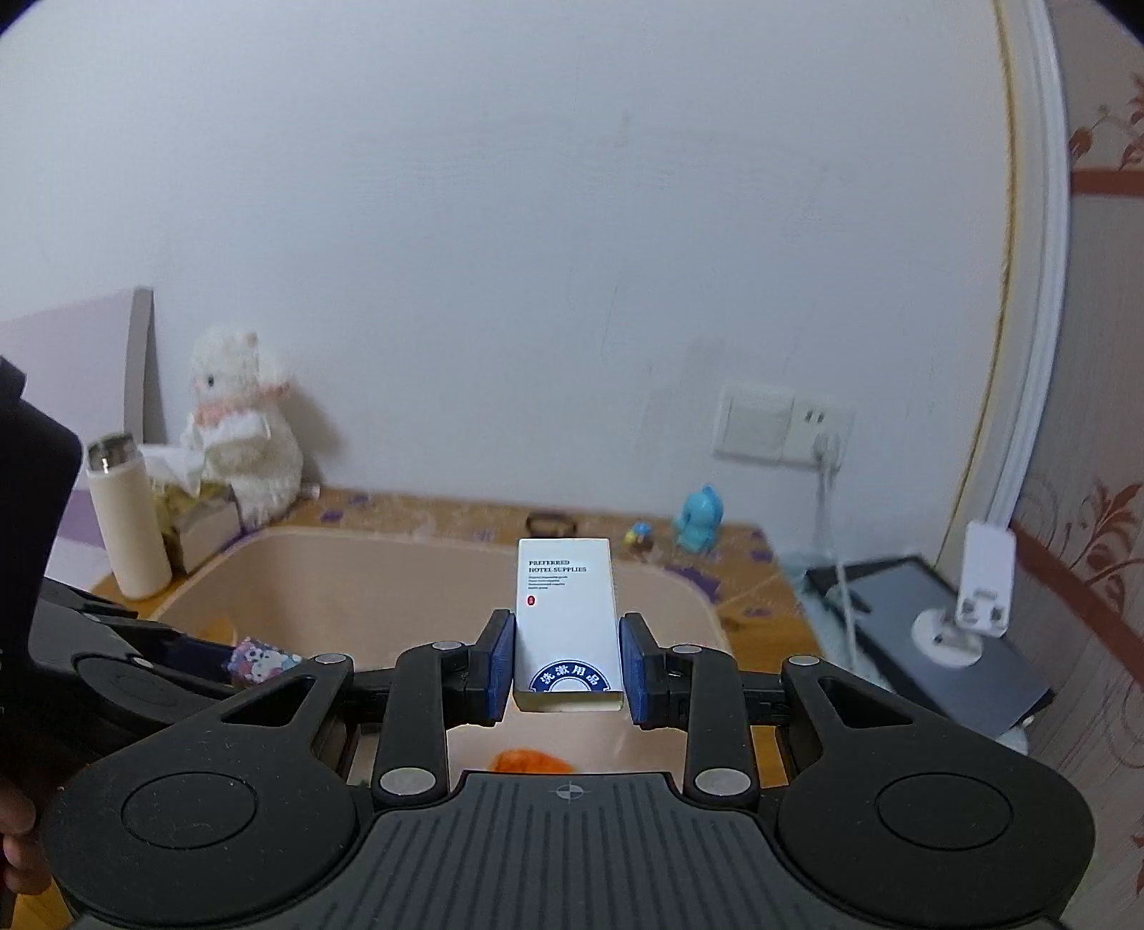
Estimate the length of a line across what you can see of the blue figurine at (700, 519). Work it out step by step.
Physical size ~ 7.7 cm
Edges: (685, 549), (715, 490)
Size in pixels = sqrt((715 - 685)**2 + (549 - 490)**2) = 66 px
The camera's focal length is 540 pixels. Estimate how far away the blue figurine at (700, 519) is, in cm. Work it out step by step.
Distance = focal length * physical size / size in pixels = 540 * 7.7 / 66 = 63.0 cm
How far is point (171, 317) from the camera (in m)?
0.57
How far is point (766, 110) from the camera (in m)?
0.46
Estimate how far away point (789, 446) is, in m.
0.63
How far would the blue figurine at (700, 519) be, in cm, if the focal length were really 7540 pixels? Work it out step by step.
Distance = focal length * physical size / size in pixels = 7540 * 7.7 / 66 = 879.7 cm
